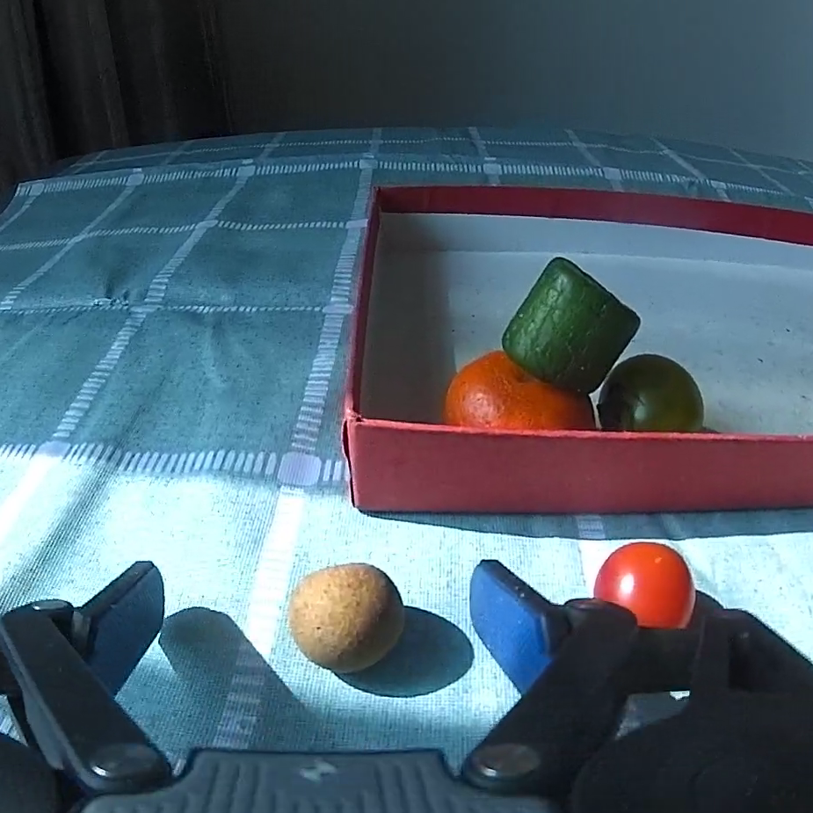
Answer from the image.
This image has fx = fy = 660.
Q: The brown fruit @ [345, 611] less wide than 5cm?
A: yes
Q: For the brown fruit @ [345, 611] and the green fruit @ [649, 393], whose distance to the camera is larger? Answer in a sentence.
A: It's the green fruit.
Q: Find the distance between the green fruit @ [649, 393] and the brown fruit @ [345, 611]. Tell me briefly.
A: Approximately 11.3cm.
Q: distance the green cucumber chunk @ [570, 330] and the shallow red box @ [775, 306]
Tell me briefly.
A: Around 19.1cm.
